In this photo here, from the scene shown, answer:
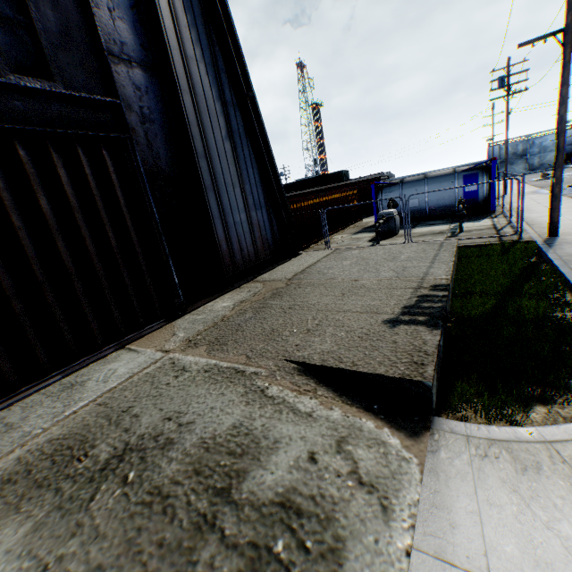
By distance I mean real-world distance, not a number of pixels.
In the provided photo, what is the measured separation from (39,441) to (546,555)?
17.5 ft

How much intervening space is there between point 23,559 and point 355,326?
4592mm

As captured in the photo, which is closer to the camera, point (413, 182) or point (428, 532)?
point (428, 532)

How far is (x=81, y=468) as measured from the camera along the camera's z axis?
10.2 feet

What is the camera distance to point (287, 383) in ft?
13.2

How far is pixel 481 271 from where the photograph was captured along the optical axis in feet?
26.1

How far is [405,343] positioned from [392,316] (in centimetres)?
98

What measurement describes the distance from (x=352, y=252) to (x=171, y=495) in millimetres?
9750

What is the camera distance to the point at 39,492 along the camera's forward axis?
2.91m

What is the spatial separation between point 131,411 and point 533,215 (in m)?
17.8

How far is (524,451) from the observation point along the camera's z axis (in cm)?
288

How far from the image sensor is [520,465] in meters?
2.76

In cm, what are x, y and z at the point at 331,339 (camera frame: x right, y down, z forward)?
(76, 89, 481)

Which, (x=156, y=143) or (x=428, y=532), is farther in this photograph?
(x=156, y=143)

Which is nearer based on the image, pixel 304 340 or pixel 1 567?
pixel 1 567

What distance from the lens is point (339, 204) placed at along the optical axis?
69.0ft

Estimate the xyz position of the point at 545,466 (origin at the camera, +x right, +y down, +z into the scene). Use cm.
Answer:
(246, 171, 271)

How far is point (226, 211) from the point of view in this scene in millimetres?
9336

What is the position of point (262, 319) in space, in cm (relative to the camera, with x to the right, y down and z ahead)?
(-52, 73, 623)

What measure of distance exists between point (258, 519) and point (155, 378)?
2.94 meters

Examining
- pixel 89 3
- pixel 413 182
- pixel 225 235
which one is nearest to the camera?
pixel 89 3

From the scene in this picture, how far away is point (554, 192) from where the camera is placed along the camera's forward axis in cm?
940

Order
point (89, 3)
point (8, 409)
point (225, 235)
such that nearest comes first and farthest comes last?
point (8, 409)
point (89, 3)
point (225, 235)
